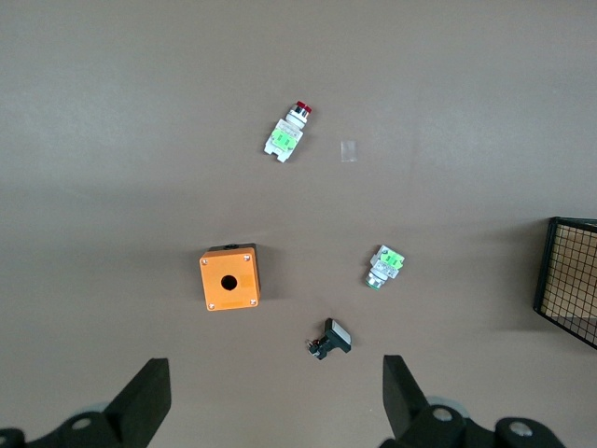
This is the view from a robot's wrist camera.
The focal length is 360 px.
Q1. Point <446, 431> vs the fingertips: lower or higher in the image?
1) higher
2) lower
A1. 2

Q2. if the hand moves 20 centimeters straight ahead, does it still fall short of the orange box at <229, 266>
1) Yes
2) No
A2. 1

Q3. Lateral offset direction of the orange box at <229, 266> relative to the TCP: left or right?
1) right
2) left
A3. 2

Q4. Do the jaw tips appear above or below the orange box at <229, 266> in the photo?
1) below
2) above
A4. 1

